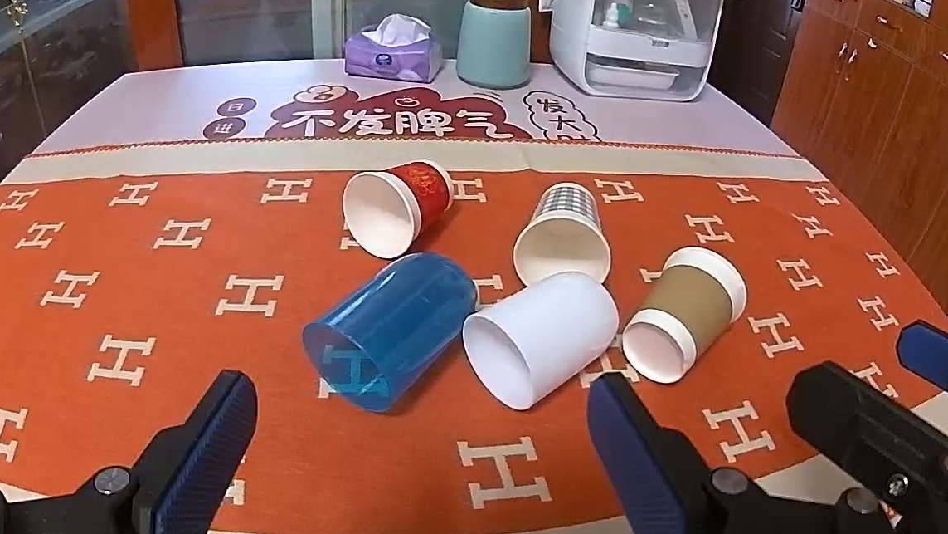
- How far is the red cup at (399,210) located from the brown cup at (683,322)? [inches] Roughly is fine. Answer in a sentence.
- The real-world distance between the red cup at (399,210) and the brown cup at (683,322) is approximately 9 in.
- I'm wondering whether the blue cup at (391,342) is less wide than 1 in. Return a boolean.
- false
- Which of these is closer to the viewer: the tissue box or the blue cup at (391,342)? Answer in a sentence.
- Depth-wise, of the tissue box and the blue cup at (391,342), the nearer is the blue cup.
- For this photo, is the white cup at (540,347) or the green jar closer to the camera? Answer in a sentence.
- Comparing the white cup at (540,347) and the green jar, the smaller distance from the camera belongs to the white cup.
